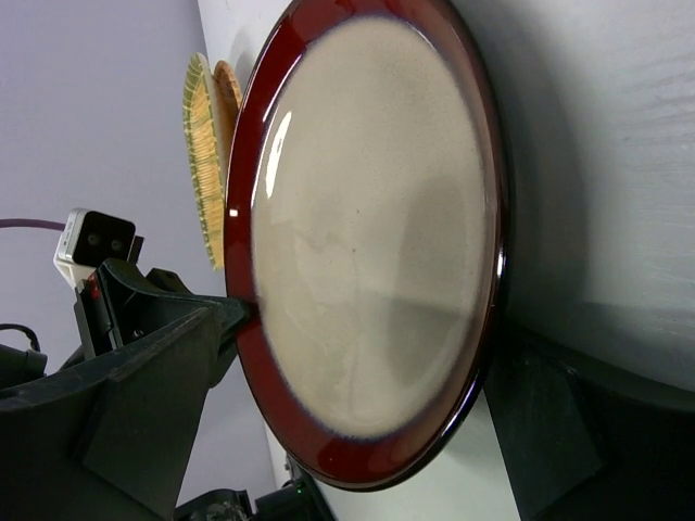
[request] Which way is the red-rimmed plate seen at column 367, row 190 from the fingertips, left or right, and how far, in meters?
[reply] right by 0.009 m
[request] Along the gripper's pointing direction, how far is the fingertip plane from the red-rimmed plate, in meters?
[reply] 0.052 m
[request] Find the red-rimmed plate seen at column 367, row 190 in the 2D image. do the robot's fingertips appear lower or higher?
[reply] lower
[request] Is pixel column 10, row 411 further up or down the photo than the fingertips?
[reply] down
